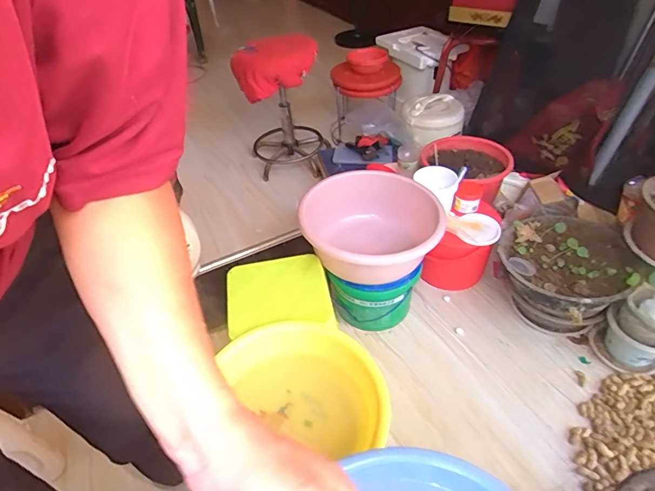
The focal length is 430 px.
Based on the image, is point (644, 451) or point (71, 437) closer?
point (644, 451)

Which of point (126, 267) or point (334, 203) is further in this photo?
point (334, 203)

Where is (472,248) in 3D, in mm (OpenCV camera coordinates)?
(412, 8, 1217)

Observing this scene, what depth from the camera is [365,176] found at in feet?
4.07

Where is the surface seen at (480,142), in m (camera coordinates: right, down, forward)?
(0.543, -0.365, 1.520)

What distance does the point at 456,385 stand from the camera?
111.4cm

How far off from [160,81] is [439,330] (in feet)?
3.81

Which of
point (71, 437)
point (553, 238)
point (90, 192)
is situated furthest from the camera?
point (553, 238)

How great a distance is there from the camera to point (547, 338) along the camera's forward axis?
1.20m

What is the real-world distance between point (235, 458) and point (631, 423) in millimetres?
1133

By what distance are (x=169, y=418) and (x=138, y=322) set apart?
57 millimetres

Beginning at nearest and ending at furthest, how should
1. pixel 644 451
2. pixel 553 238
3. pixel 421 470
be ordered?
1. pixel 421 470
2. pixel 644 451
3. pixel 553 238

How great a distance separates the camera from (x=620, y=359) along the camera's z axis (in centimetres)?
110.6

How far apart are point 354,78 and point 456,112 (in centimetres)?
61.7

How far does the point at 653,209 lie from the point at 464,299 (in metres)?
0.53

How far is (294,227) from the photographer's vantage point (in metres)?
1.66

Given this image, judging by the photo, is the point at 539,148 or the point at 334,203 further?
the point at 539,148

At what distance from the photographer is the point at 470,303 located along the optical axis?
4.320 feet

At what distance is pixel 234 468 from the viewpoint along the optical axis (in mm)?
227

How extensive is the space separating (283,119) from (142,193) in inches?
73.16

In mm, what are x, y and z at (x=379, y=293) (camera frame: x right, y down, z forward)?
(142, 130, 1167)

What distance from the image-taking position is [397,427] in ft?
3.50

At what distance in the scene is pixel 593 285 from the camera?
1093mm
